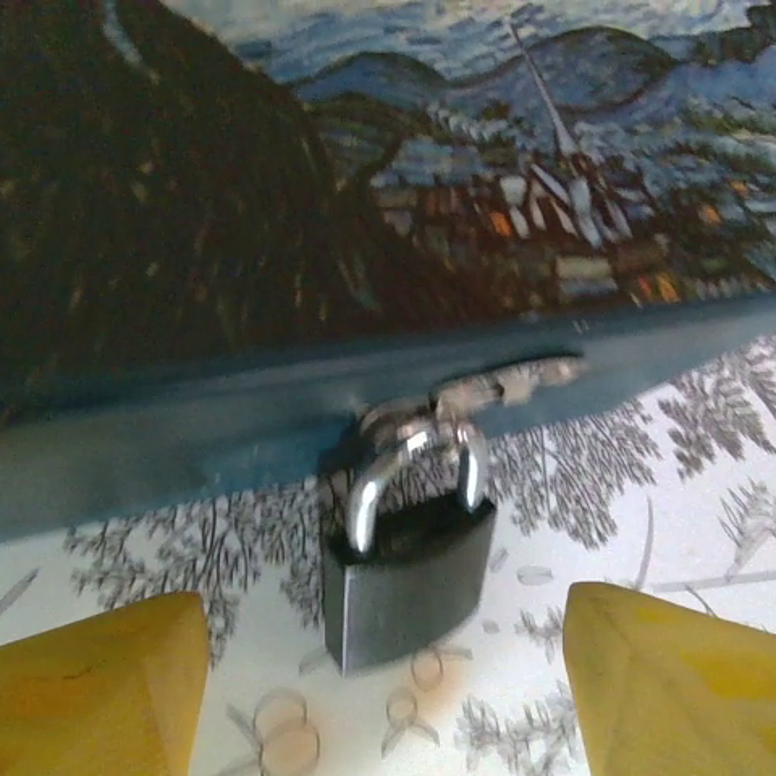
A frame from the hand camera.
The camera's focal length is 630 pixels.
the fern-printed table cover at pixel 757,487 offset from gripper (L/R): Right: 106 millimetres.
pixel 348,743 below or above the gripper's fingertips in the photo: Below.
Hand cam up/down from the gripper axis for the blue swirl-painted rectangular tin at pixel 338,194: Up.
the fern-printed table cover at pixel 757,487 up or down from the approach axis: Down.
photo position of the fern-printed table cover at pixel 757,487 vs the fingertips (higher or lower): Higher.
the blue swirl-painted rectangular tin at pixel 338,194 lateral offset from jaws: Left: 6 millimetres.
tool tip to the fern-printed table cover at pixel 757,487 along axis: 77 millimetres.
